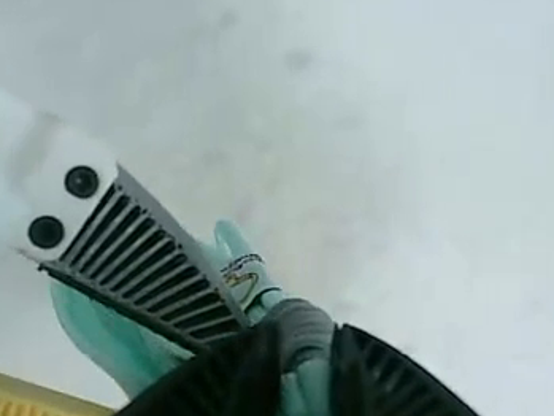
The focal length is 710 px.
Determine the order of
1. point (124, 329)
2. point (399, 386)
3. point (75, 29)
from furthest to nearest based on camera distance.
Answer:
point (75, 29), point (124, 329), point (399, 386)

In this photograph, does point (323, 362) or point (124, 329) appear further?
point (124, 329)

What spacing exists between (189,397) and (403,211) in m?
0.268

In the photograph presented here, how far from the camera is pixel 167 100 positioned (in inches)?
13.16

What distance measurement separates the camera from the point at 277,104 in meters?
0.351

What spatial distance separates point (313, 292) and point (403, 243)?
5.6 cm

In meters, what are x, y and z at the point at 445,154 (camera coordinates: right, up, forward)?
(0.090, 0.029, 0.379)

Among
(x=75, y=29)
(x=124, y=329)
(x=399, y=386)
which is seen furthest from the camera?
(x=75, y=29)

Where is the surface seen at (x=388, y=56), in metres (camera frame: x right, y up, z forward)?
(0.058, 0.080, 0.375)

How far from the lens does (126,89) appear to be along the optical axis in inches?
12.94

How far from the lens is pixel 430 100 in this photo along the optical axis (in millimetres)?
380

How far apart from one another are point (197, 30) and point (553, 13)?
213 millimetres

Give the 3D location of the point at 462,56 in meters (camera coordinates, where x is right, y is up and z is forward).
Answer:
(0.102, 0.083, 0.390)

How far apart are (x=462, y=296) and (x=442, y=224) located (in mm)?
40

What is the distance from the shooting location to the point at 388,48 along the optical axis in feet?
1.230

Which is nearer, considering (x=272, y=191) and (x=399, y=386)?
(x=399, y=386)

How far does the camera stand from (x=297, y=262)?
344mm

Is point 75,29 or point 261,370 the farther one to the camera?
point 75,29

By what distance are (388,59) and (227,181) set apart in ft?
0.363

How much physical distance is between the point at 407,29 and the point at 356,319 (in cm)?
15.6

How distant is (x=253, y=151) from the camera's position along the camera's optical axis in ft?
1.129

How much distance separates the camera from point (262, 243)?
1.114 ft

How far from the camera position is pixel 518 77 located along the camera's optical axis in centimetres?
40.1
